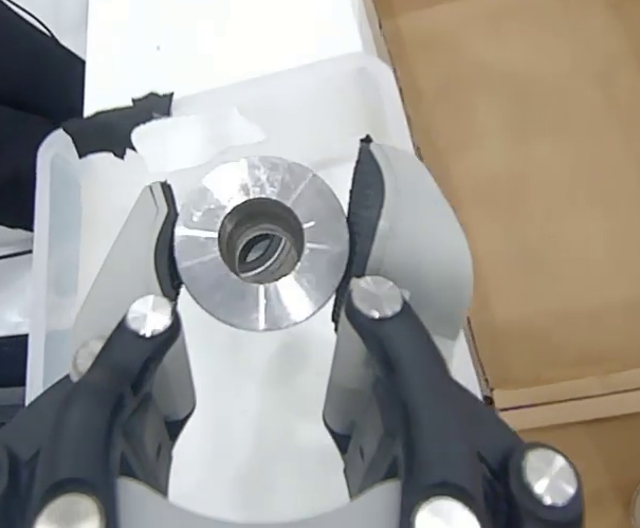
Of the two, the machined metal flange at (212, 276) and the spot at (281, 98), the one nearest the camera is the machined metal flange at (212, 276).
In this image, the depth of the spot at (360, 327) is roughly 91 mm.
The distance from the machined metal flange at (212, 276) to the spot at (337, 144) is 228 mm.
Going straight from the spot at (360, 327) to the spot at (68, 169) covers 250 mm.
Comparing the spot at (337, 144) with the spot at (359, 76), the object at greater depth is the spot at (337, 144).
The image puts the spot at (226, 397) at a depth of 311 mm.
